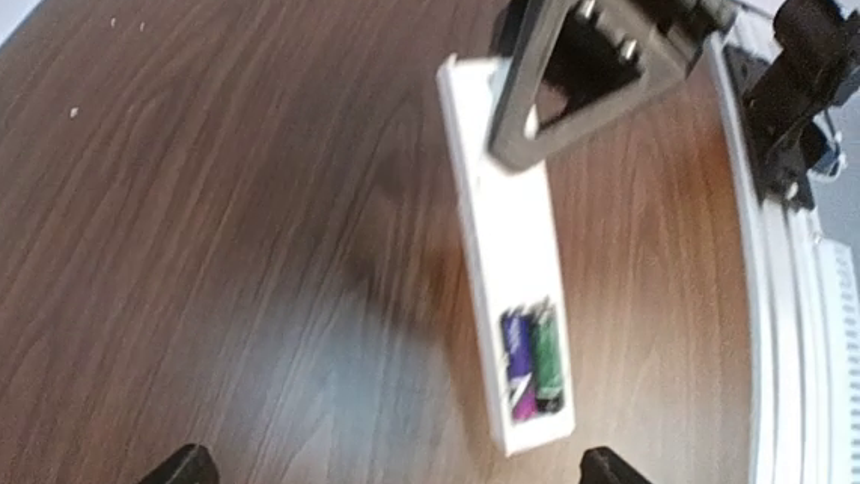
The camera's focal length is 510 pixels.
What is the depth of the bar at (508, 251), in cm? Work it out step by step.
Actual size ~ 3.4 cm
Endpoints: (464, 258), (556, 244)
Apparent size = sqrt((556 - 464)**2 + (258 - 244)**2) = 93 px
Depth = focal length * actual size / apparent size = 510 * 3.4 / 93 = 18.6 cm
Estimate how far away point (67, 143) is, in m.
0.34
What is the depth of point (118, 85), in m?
0.37
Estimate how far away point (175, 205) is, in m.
0.31
